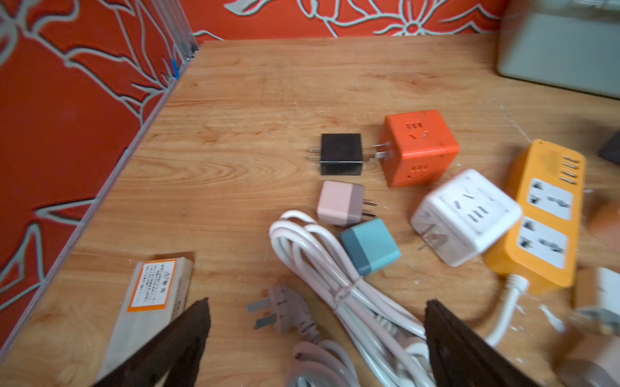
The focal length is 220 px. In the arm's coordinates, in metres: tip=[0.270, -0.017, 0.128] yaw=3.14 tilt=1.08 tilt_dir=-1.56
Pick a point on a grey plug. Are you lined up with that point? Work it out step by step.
Grey plug: at (280, 310)
Where the gripper would land if lowered vertically: (319, 328)
Error right in the image ≈ -0.030 m
Error up in the image ≈ 0.011 m
Image right, in the arm's axes = (cos(yaw), sin(yaw)) = (cos(3.14), sin(3.14)) = (-1.000, 0.002)
Image up, in the arm's axes = (-sin(yaw), cos(yaw)) = (-0.002, -1.000)
Move = error right × image right + error up × image up = -0.030 × (-1.000, 0.002) + 0.011 × (-0.002, -1.000) = (0.030, -0.011) m
New position = tip + move = (0.270, -0.017) + (0.030, -0.011) = (0.300, -0.028) m
Length of the move = √(0.030² + (-0.011)²) = 0.032 m
Lined up (within 0.02 m)? 0.032 ≥ 0.02, so no
